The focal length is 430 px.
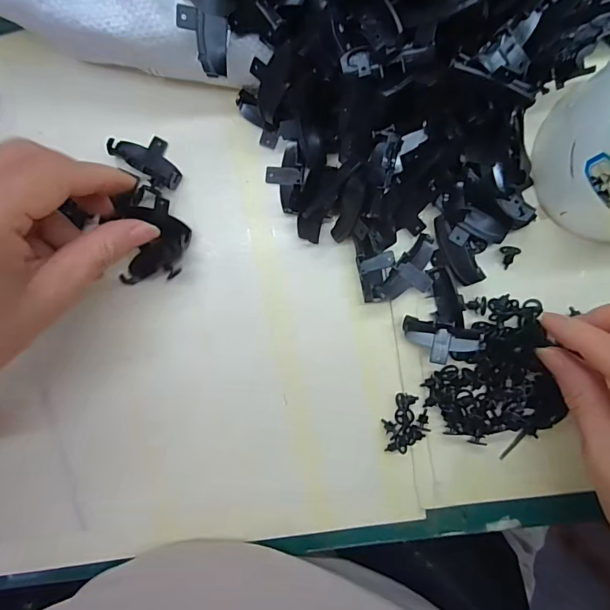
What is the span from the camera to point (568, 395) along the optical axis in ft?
0.662

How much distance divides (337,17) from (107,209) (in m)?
0.143

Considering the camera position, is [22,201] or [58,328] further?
[58,328]

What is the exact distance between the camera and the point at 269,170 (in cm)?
24.1

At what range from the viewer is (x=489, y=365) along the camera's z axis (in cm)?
23.7

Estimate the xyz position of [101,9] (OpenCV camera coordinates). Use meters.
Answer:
(-0.094, -0.137, 0.200)

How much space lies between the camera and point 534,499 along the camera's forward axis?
0.805ft

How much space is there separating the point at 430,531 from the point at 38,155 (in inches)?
11.06

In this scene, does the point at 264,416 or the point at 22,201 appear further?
the point at 264,416

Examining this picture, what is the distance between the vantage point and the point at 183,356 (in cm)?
25.9

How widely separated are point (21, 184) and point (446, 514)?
0.271m

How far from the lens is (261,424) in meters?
0.256

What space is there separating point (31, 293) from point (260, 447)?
14.7cm

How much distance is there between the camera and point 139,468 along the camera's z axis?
0.876 ft

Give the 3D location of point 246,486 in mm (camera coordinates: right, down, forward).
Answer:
(-35, 109, 257)

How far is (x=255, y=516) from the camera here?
0.841 feet

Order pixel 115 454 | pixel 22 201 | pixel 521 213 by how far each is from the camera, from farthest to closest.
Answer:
1. pixel 115 454
2. pixel 521 213
3. pixel 22 201

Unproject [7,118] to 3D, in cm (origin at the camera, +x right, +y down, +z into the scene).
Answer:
(-17.6, -11.0, 25.5)

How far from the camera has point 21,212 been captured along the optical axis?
16.3 cm

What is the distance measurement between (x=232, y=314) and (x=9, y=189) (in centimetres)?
12.3

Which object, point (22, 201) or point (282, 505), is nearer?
point (22, 201)

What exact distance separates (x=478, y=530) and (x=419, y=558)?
0.189 ft

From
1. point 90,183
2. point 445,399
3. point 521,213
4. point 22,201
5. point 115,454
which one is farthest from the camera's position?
point 115,454
